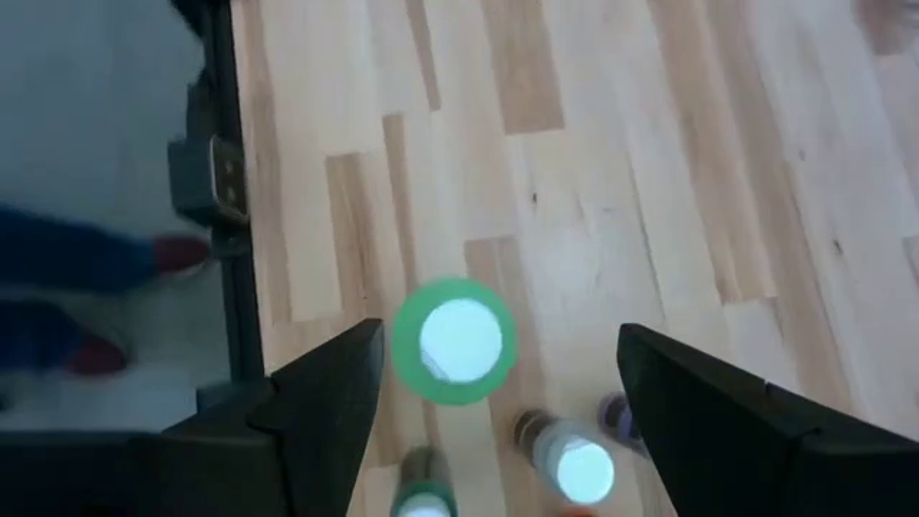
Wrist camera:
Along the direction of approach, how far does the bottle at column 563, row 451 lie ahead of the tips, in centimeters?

Approx. 7.4 cm.

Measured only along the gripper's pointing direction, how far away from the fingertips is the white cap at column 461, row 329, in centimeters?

Approx. 3.9 cm.

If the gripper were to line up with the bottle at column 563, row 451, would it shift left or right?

Right.

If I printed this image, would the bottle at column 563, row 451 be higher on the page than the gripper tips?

No.

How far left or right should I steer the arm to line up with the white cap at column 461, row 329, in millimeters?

Left 10 mm.

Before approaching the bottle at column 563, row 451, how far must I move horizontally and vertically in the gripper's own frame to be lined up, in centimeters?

Right 3.7 cm; down 10.1 cm.

